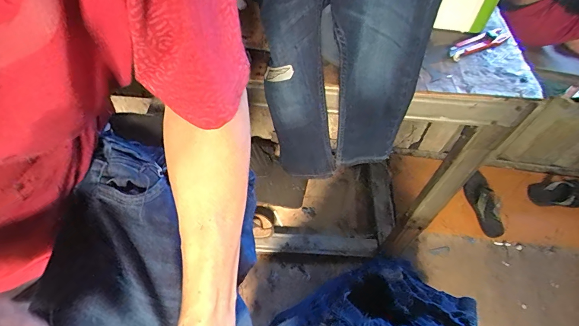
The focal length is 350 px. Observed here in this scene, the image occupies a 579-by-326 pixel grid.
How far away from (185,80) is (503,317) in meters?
1.476

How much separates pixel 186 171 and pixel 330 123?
16.39 inches

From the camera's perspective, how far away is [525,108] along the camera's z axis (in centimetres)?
64.7

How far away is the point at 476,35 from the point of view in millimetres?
696

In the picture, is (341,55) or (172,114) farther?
(341,55)

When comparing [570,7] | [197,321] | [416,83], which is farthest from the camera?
[570,7]

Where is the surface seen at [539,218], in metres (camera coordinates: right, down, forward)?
(1.141, 0.252, 1.584)

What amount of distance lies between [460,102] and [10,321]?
689 mm

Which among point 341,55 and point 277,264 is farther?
point 277,264

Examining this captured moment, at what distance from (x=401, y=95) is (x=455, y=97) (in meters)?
0.101

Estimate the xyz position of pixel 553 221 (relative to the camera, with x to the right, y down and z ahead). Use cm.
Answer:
(118.4, 26.3, 155.6)

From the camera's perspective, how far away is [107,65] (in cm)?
30.0

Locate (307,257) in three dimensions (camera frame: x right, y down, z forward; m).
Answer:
(0.066, 0.349, 1.274)

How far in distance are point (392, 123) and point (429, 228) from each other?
79.7 cm

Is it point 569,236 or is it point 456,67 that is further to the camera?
point 569,236

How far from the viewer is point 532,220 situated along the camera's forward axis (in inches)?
62.32

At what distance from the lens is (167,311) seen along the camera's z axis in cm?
34.0

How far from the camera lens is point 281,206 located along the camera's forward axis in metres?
1.366

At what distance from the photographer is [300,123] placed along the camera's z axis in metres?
0.648

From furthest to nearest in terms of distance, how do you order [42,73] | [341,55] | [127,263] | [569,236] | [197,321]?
[569,236]
[341,55]
[127,263]
[197,321]
[42,73]

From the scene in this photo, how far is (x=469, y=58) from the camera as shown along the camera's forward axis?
67.1 centimetres

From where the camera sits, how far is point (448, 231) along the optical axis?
4.445 feet

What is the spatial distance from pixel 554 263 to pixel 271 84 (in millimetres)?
1421
